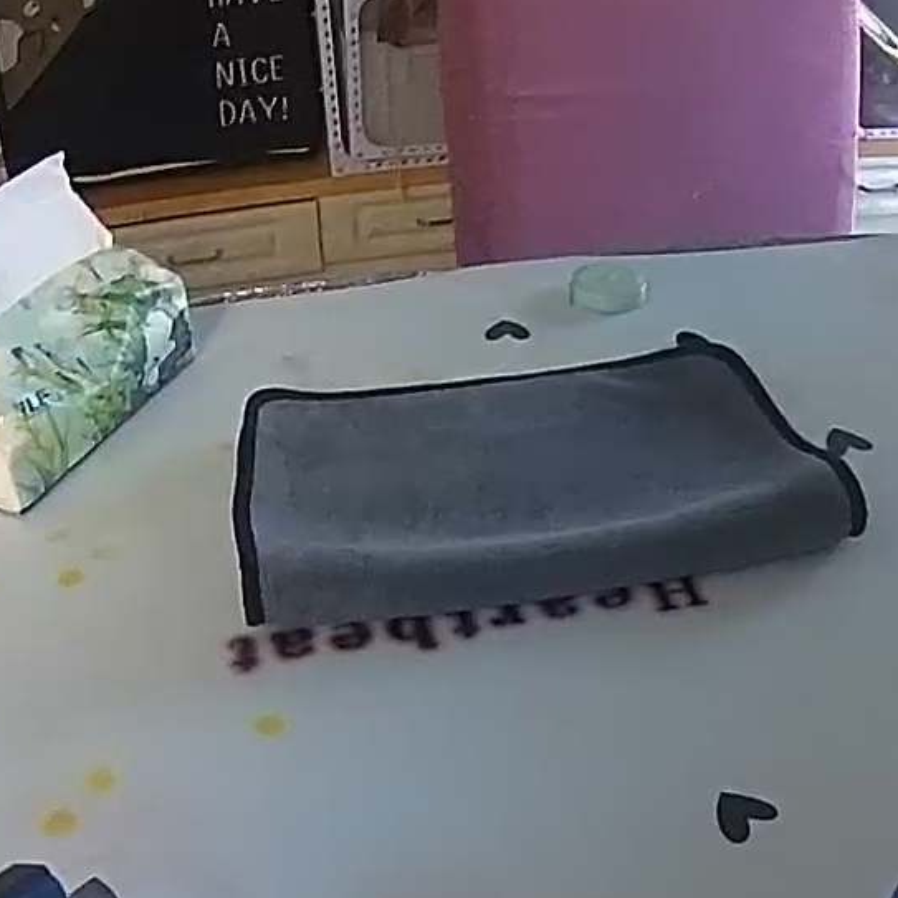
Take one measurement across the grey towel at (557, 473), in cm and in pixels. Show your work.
True size ≈ 29.8 cm
Edge pixels: (235, 518), (804, 440)
Size in pixels = √((804 - 235)² + (518 - 440)²) = 574 px
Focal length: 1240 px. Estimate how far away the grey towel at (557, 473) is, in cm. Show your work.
Distance = focal length × true size / size in pixels = 1240 × 29.8 / 574 = 64.4 cm
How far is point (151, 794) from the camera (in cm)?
49.3
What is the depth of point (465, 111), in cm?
200.1
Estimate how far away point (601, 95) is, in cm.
199.1
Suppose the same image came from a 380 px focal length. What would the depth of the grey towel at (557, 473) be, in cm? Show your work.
Distance = focal length × true size / size in pixels = 380 × 29.8 / 574 = 19.7 cm
